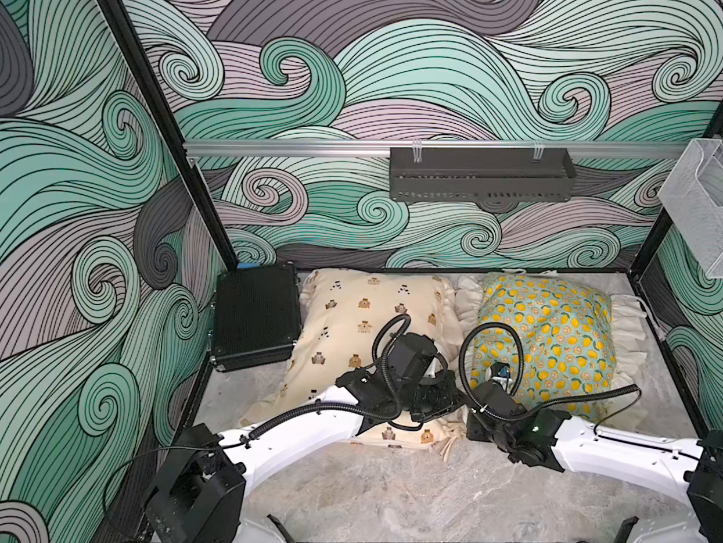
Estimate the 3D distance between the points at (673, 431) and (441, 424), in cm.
51.1
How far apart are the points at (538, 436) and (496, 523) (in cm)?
29.9
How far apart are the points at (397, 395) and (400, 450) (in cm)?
32.1
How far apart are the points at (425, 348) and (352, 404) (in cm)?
14.3
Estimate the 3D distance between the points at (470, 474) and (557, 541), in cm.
19.5
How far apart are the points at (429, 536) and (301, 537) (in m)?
0.240
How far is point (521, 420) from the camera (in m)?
0.663
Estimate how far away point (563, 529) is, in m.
0.799
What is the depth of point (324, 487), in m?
0.848
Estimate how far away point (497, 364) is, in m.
0.805
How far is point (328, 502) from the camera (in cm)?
82.8
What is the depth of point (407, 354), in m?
0.624
